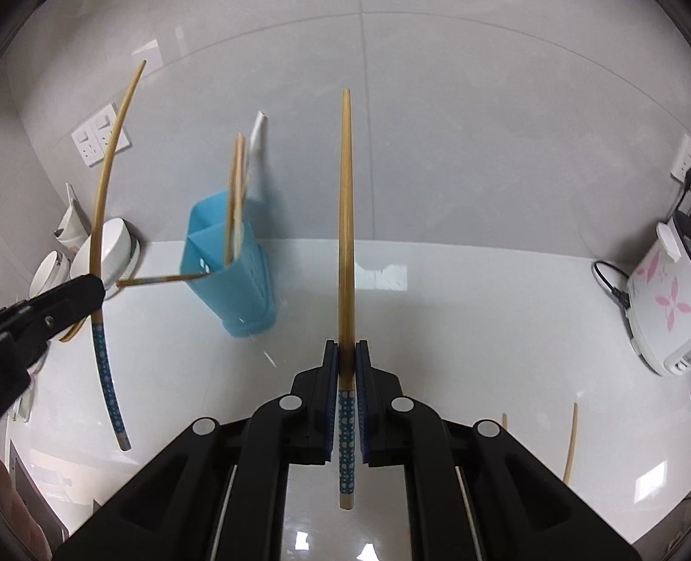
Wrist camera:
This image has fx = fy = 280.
How far off is the blue plastic utensil holder at (234, 281) from whoever took this picture?
[A] 18.8 cm [B] 28.0 cm

[B]

farther from camera: the matching chopstick at (346, 223) or the surface at (165, 222)?
[A] the matching chopstick at (346, 223) [B] the surface at (165, 222)

[B]

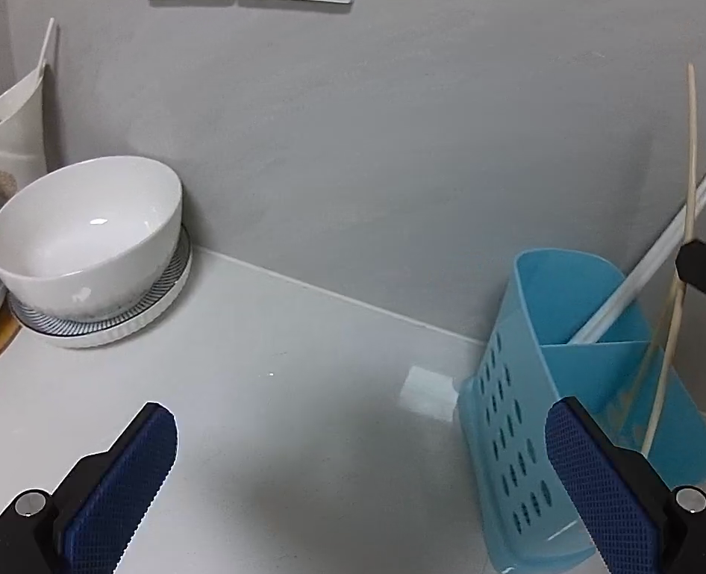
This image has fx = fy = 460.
How far off is the blue perforated plastic utensil holder at (520, 390) from whoever took this picture?
[A] 22.4 cm [B] 12.9 cm

[A]

farther from camera: the surface at (601, 518) or the surface at (120, 307)?
[A] the surface at (601, 518) [B] the surface at (120, 307)

[B]

